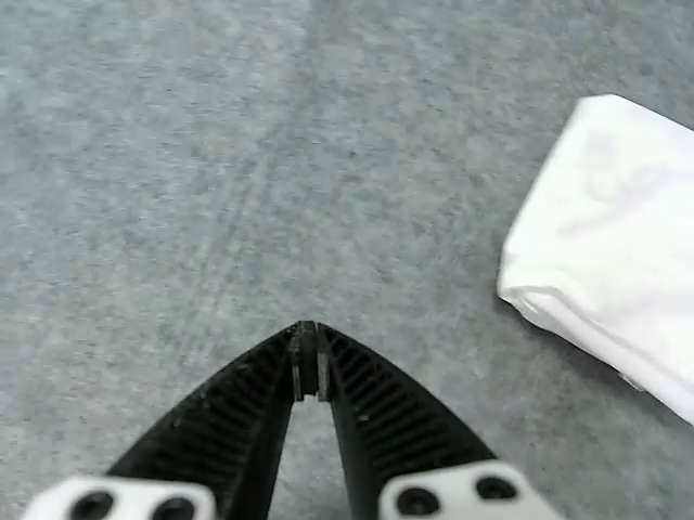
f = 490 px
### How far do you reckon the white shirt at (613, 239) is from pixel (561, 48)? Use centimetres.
~11.8 cm

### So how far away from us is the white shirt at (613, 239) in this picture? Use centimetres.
~29.5 cm

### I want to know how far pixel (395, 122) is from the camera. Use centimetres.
~28.8 cm

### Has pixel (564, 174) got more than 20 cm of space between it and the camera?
Yes

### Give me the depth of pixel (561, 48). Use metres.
~0.295 m

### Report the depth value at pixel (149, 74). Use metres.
~0.277 m

